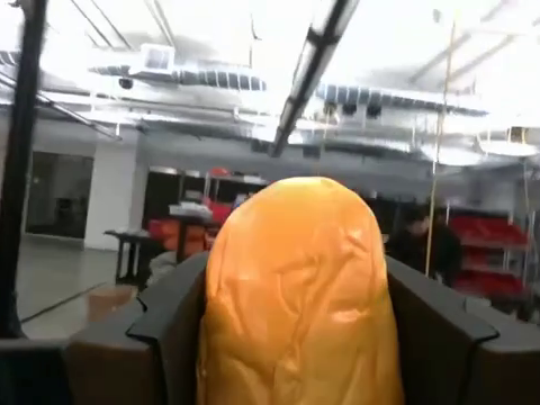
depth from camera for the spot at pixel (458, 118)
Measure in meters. About 4.492 m.
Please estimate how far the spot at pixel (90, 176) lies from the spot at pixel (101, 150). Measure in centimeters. Somewhere around 41.3 cm.
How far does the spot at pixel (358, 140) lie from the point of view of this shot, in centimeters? About 493.9 cm from the camera.
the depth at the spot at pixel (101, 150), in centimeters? Approximately 519.1 cm.
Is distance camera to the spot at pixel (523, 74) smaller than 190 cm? No
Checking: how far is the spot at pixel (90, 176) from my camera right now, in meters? About 5.184 m.
